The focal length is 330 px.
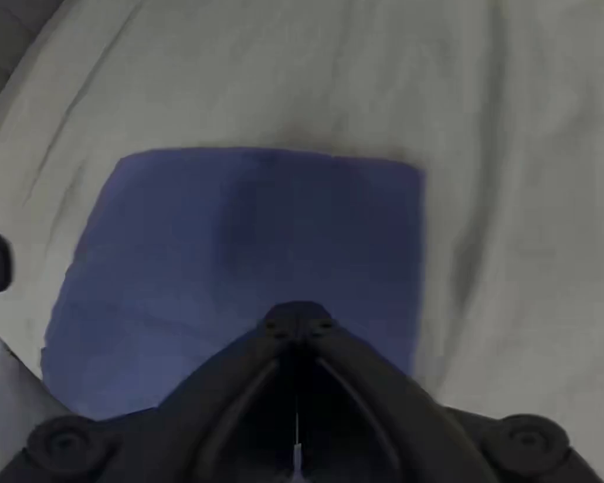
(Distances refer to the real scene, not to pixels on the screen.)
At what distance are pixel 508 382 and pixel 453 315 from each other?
0.161 feet

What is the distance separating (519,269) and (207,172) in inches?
8.16

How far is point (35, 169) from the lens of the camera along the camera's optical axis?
33.6 centimetres

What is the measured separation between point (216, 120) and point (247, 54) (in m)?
0.07

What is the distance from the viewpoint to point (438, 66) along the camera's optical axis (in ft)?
0.65

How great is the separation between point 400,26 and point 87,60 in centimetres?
44.6

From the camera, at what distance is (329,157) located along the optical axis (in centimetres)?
20.1

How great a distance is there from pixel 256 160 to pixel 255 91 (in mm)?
71

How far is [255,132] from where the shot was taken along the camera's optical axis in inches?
9.12

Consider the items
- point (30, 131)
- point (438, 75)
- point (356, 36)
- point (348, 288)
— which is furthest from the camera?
point (30, 131)

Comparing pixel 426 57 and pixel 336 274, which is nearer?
pixel 336 274

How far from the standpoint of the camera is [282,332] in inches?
3.63

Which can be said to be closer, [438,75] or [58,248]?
[438,75]

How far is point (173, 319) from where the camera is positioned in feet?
0.65

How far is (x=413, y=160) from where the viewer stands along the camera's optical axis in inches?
7.45

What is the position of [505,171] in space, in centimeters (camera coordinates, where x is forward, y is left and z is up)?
(16.9, -12.0, 3.6)

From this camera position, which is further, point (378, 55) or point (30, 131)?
point (30, 131)

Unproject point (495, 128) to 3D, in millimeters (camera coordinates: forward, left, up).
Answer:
(176, -122, 65)

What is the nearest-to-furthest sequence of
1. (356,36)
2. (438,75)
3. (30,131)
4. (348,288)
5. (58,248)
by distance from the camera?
(348,288), (438,75), (356,36), (58,248), (30,131)

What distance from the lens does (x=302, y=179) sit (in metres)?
0.20

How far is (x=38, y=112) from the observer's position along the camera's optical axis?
1.280 feet

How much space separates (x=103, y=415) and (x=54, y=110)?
0.41 m

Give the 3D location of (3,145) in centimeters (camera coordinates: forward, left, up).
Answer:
(41.8, 53.4, 13.7)
